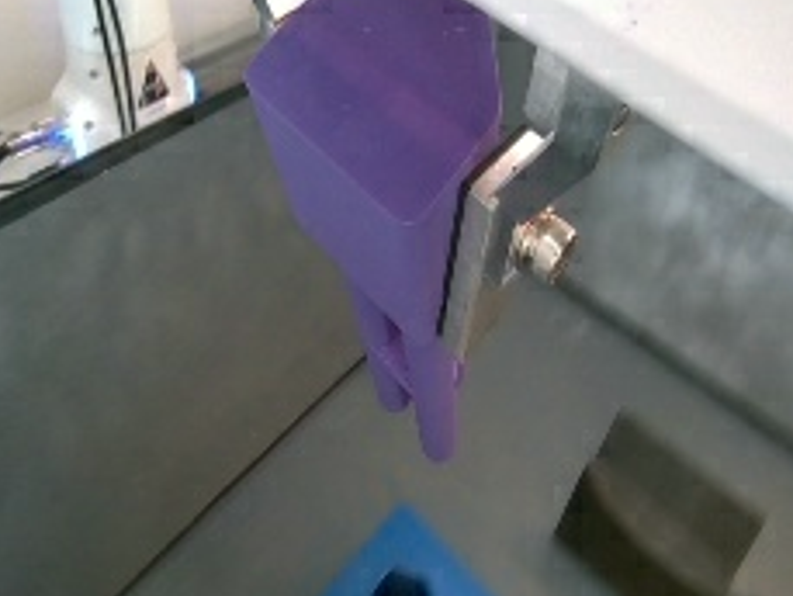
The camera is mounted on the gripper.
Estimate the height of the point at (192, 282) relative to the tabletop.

100 millimeters

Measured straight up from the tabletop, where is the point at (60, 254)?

141 millimeters

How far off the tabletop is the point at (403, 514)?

50 millimeters

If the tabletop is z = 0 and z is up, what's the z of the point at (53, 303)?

126 millimeters

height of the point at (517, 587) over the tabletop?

0 millimeters

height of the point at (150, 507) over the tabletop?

26 millimeters

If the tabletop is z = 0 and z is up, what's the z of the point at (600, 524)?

43 millimeters

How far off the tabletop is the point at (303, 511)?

0 millimeters

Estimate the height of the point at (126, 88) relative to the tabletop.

124 millimeters

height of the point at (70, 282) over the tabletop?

130 millimeters

